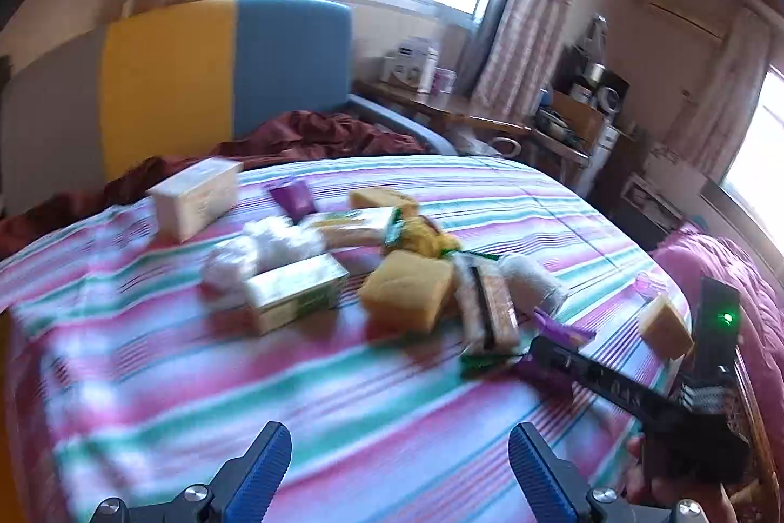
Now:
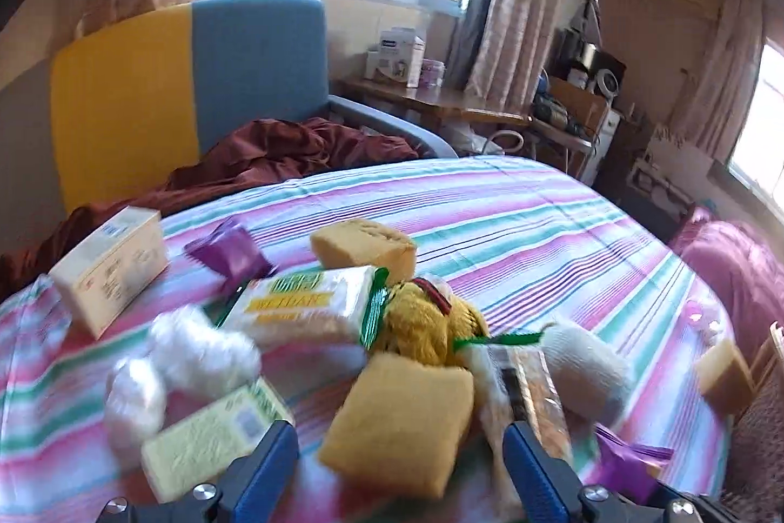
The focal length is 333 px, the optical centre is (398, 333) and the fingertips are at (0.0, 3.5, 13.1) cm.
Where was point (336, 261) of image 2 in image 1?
[368, 204]
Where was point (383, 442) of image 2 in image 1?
[398, 286]
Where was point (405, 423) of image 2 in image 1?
[411, 280]
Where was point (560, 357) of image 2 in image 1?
[511, 270]
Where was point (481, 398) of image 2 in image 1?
[456, 281]
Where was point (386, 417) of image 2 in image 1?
[399, 277]
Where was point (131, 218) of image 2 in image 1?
[217, 164]
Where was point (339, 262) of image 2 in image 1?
[370, 205]
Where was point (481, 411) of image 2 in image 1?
[456, 289]
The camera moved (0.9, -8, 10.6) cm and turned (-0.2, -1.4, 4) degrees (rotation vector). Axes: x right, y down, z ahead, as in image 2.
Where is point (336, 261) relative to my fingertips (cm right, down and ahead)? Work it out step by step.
In image 1: (368, 204)
Lens distortion: too large to triangulate
Estimated depth ≈ 23.2 cm
Right of the camera ≈ -4.5 cm
Down from the camera ≈ -5.2 cm
From the fingertips = (right, down, depth) - fingertips = (-4.5, -5.2, 23.2) - (0.0, 3.5, 13.1) = (-4.5, -8.7, 10.1) cm
Between the fingers? no
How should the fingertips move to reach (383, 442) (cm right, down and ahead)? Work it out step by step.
In image 1: (398, 286)
Lens distortion: small
With the camera's turn undone = (398, 286) rotated by (0.2, 1.4, -4) degrees = (403, 285)
Parallax in y = 285 - 442 = -157 px
Pixels from centre = 285 - 333 = -48 px
Depth = (focal length * move down - pixels from centre * move ahead) / parallax = (333 * (-8) - (-48) * 10.6) / (-157) = (-2664 - (-508.8)) / (-157) = -2155.2 / (-157) = 13.7 cm
Right of the camera ≈ -0.7 cm
Down from the camera ≈ 4.7 cm
From the fingertips = (right, down, depth) - fingertips = (-0.7, 4.7, 13.7) - (0.0, 3.5, 13.1) = (-0.7, 1.2, 0.6) cm
Between the fingers? maybe
